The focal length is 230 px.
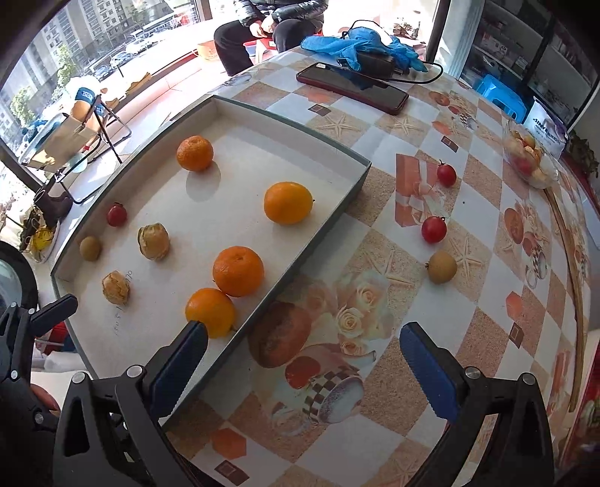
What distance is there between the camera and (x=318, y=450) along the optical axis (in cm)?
12.9

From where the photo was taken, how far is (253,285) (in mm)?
150

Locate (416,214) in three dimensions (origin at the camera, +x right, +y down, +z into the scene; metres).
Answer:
(0.106, -0.038, 0.194)

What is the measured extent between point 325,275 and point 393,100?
26.1cm

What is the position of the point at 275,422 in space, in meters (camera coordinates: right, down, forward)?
(-0.020, 0.122, 0.138)

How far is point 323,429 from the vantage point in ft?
0.45

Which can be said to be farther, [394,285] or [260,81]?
[260,81]

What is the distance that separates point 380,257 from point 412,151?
5.53 inches

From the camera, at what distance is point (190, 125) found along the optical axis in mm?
216

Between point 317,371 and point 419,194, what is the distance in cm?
18.4

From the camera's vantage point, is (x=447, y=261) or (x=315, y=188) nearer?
(x=447, y=261)

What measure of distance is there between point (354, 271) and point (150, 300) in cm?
17.2

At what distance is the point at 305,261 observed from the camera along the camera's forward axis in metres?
0.18

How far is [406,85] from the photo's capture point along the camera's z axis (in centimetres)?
27.9

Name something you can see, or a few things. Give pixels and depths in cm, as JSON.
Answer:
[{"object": "patterned tablecloth", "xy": [375, 431], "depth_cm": 13.4}]

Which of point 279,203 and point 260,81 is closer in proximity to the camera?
point 279,203

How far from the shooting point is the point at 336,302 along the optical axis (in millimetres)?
169

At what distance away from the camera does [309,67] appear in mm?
276
